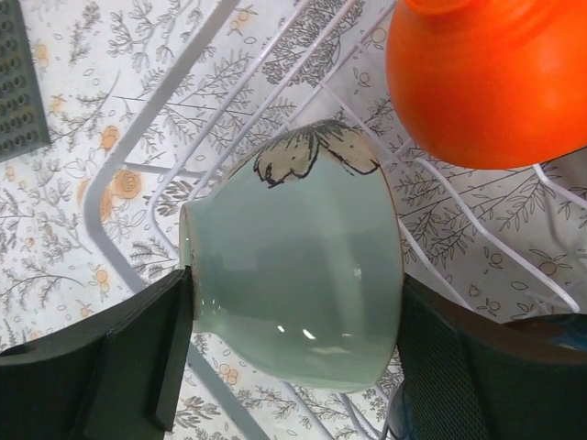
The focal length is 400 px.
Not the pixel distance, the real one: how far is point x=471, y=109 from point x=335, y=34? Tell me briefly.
~5.4 in
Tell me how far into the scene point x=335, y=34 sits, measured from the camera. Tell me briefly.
Approximately 9.8 in.
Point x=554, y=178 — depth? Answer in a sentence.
It's 8.4 in away.
